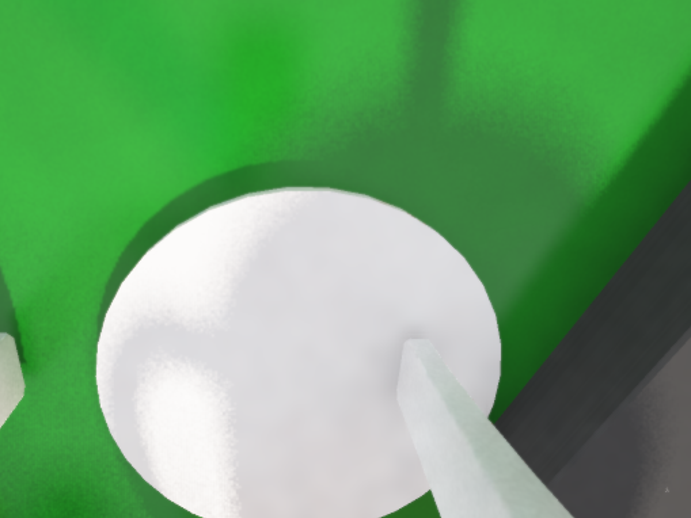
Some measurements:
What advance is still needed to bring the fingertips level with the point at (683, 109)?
7 mm
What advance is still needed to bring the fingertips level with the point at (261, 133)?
6 mm
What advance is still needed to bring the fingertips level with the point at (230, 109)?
6 mm
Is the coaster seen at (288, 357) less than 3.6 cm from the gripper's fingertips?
Yes
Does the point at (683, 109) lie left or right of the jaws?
Right
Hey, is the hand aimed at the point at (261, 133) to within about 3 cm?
No
